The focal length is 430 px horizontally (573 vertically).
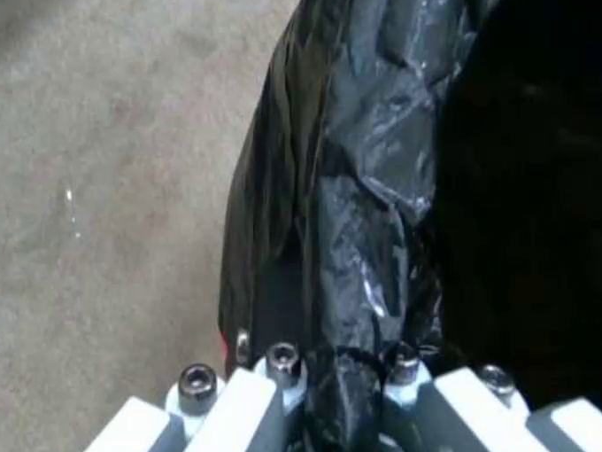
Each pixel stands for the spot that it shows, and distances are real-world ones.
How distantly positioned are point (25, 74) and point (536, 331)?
516mm

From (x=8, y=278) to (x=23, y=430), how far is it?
11.0 cm

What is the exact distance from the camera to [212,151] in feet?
1.777

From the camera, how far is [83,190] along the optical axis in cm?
45.5

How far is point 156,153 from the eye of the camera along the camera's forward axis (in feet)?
1.658

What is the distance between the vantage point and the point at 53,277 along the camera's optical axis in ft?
1.369

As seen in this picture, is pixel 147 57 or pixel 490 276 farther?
pixel 147 57

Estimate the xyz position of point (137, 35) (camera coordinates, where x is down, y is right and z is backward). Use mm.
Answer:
(-180, -207, -538)

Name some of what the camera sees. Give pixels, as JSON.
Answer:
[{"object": "crinkled black bag", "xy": [363, 167]}]

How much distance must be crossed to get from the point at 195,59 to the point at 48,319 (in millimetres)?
304

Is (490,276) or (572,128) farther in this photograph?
(490,276)

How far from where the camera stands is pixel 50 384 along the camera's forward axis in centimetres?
39.0

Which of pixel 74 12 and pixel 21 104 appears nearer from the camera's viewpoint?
pixel 21 104

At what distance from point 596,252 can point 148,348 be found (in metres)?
0.387

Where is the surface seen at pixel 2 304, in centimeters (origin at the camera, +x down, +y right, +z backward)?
(5.6, -28.6, -39.0)

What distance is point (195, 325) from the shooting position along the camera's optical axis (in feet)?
1.542

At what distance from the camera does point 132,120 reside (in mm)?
503

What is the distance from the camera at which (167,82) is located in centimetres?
53.8
